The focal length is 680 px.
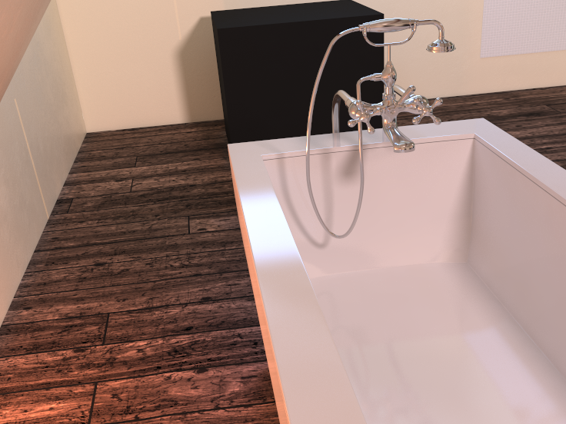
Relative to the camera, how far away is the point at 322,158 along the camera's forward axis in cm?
197

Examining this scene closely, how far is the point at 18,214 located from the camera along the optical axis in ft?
9.40

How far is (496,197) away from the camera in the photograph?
6.17 feet

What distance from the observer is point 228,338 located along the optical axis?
2281 mm

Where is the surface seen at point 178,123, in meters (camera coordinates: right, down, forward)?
(-0.74, -0.63, 4.84)

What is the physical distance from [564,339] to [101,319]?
1579mm

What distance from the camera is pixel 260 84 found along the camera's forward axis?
3.67 m

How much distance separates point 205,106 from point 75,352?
9.30ft

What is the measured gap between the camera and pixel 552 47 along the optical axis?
4.97 meters

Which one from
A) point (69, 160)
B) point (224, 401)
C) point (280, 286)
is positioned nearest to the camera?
point (280, 286)

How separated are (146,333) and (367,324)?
0.91 meters

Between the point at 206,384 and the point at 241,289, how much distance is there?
57 cm

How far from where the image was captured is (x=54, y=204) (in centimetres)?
353

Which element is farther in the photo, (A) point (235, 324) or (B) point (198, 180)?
(B) point (198, 180)

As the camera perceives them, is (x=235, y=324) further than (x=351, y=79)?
No

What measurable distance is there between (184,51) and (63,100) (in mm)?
924

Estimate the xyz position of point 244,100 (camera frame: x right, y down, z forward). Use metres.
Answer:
(-0.21, -0.60, 3.70)

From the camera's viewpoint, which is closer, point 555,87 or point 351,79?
point 351,79

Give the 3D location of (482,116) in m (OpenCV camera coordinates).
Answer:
(1.31, -0.63, 4.50)

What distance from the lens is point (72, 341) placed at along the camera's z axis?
232 centimetres

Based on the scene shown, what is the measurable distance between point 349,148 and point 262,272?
2.55 ft

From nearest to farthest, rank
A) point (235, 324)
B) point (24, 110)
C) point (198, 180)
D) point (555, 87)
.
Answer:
point (235, 324) < point (24, 110) < point (198, 180) < point (555, 87)

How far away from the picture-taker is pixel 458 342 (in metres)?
1.67
